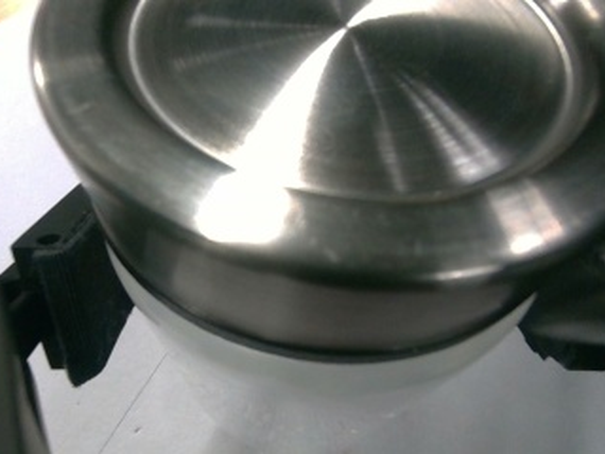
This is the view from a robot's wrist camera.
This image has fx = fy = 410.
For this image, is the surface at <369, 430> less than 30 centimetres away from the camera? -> yes
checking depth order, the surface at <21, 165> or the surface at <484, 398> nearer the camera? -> the surface at <484, 398>
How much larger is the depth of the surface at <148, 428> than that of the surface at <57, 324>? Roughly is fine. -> 10 centimetres
